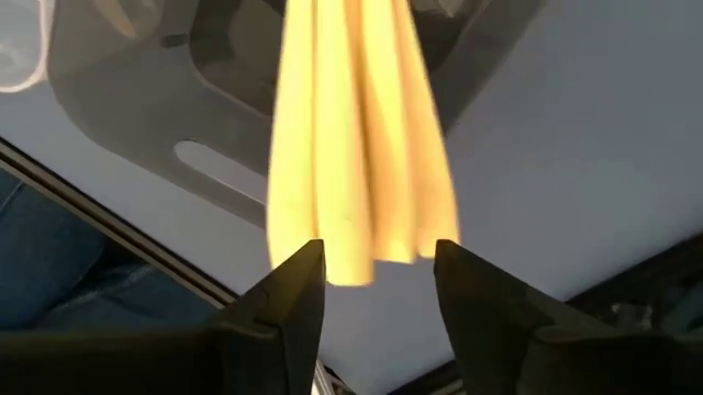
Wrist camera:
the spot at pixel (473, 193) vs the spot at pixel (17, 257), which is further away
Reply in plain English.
Looks like the spot at pixel (17, 257).
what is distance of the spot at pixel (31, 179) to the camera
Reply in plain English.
Approximately 237 mm.
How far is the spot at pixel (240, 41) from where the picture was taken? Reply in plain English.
That's 186 mm.
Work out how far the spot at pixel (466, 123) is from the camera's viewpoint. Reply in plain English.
It's roughly 200 mm from the lens.
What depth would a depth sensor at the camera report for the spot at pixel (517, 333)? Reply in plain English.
66 mm from the camera.
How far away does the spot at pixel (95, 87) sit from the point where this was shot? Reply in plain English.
It's about 203 mm away.
